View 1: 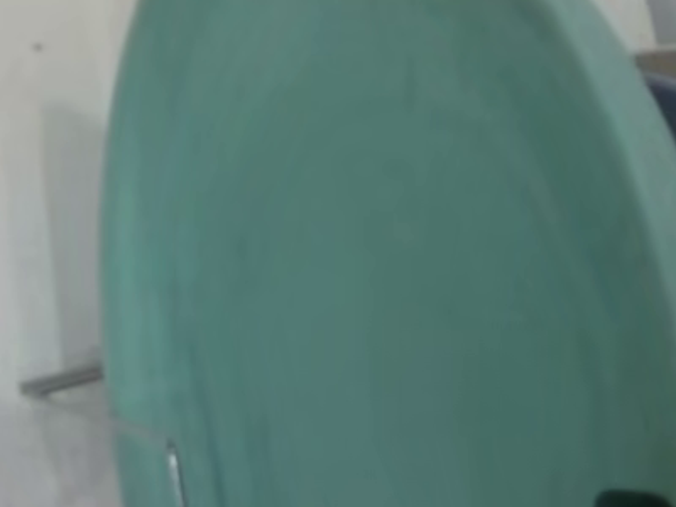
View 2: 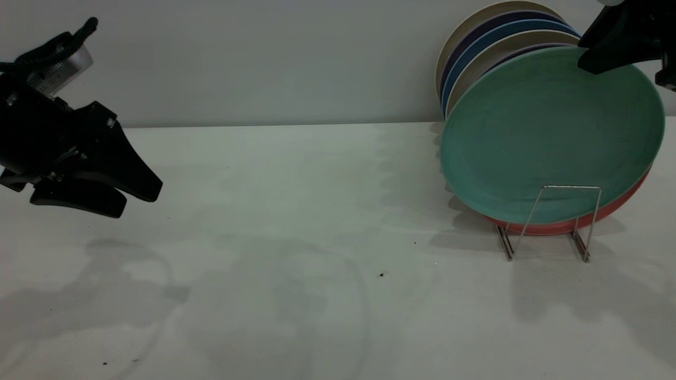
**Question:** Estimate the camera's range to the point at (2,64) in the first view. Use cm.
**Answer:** About 34.0 cm

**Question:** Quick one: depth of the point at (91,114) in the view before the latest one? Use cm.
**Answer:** About 35.4 cm

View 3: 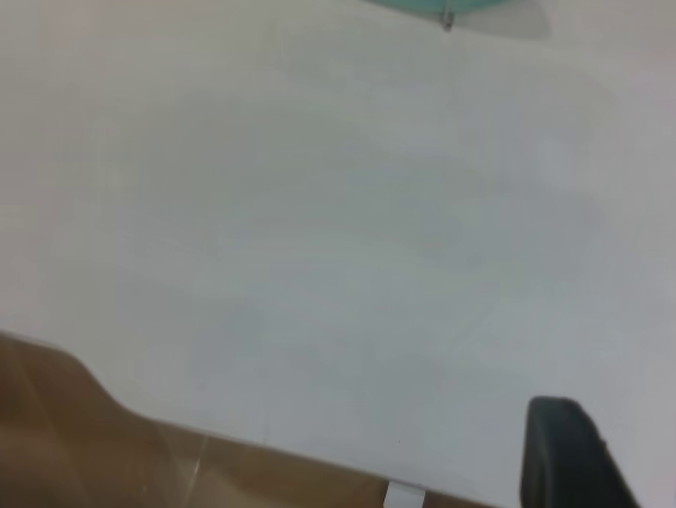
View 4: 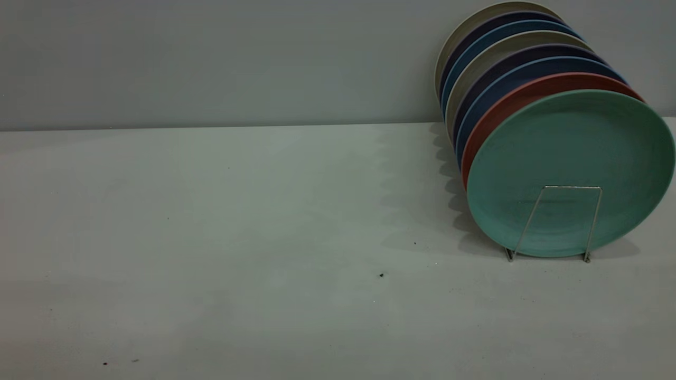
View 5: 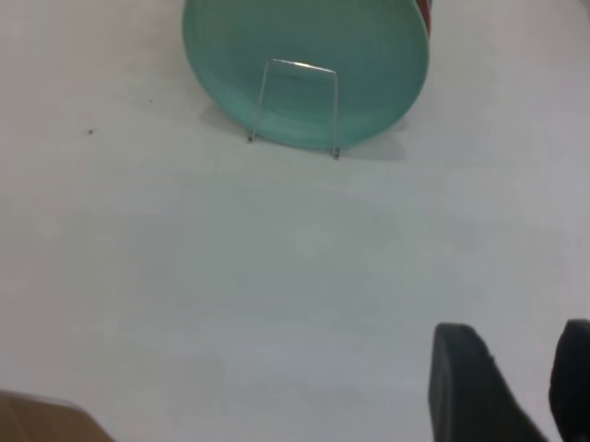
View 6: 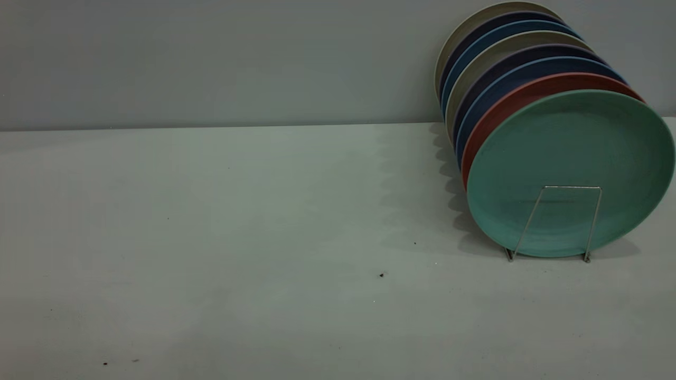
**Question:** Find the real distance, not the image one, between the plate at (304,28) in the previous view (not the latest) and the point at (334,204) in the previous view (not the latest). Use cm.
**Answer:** About 15.9 cm

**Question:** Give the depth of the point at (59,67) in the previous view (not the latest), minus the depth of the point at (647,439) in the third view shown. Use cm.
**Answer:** 17.8 cm

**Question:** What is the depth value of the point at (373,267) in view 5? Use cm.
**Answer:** About 48.0 cm

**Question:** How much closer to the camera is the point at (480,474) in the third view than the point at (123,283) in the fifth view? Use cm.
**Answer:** 6.7 cm

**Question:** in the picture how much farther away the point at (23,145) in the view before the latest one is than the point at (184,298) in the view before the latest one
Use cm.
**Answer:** About 7.2 cm

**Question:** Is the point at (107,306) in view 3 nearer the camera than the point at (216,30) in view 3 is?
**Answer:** Yes

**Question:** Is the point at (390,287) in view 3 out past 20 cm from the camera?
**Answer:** Yes

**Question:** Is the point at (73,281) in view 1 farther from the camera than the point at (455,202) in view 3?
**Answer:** No

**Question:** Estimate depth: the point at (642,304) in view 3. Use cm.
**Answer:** About 43.0 cm

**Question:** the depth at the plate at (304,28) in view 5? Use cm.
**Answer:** About 49.8 cm

